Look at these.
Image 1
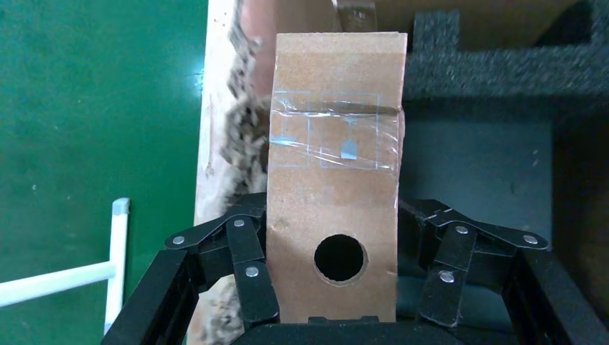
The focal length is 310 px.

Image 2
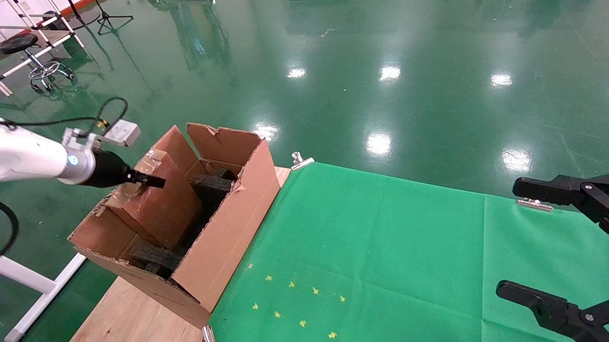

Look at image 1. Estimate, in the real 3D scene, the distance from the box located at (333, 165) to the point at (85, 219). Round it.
about 46 centimeters

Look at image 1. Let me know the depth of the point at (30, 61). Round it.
about 46 centimeters

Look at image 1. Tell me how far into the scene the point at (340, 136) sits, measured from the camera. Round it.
about 13 centimeters

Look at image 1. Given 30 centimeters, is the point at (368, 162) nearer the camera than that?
yes

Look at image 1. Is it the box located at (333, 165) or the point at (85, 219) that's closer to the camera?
the box located at (333, 165)

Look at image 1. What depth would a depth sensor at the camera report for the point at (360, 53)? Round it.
about 13 centimeters

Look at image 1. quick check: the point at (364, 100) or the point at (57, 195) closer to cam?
the point at (364, 100)

